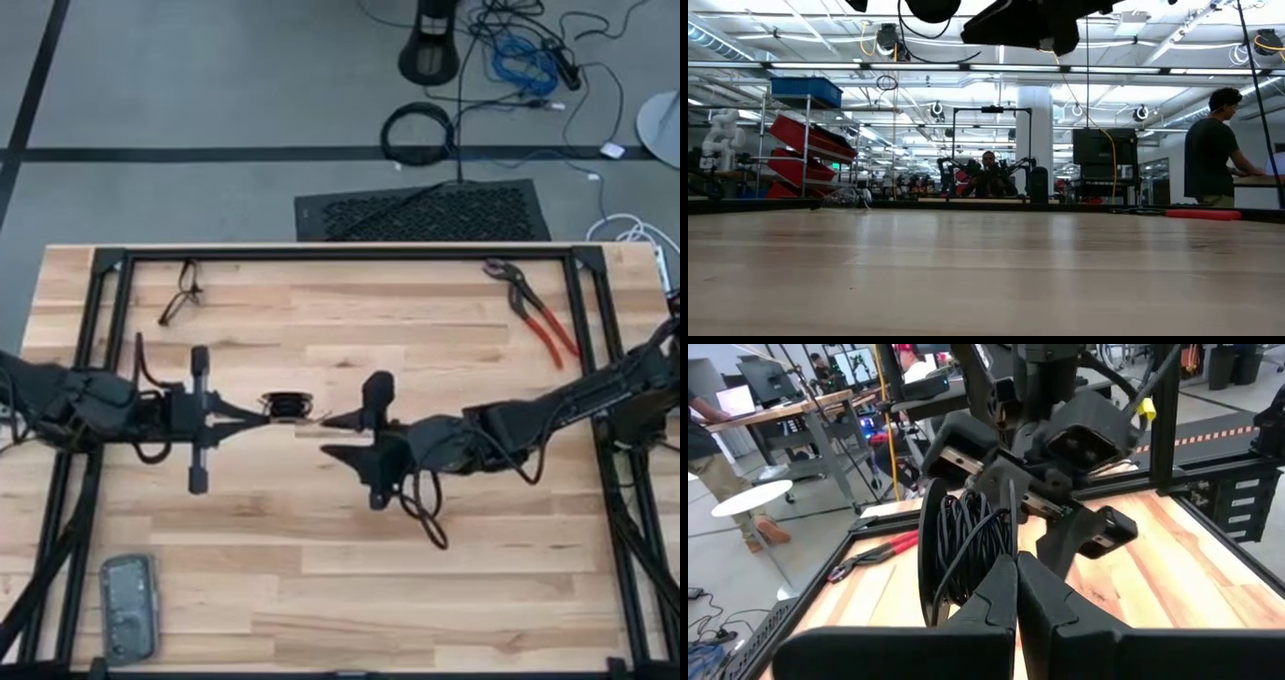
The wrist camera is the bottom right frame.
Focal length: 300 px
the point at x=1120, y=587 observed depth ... 45.6 centimeters
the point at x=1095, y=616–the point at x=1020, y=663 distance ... 36.3 centimeters
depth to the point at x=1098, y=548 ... 27.4 centimeters
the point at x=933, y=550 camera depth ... 13.4 centimeters
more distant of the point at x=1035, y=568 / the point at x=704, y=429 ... The point at x=704, y=429
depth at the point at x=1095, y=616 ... 6.1 centimeters
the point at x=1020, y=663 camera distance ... 38.2 centimeters
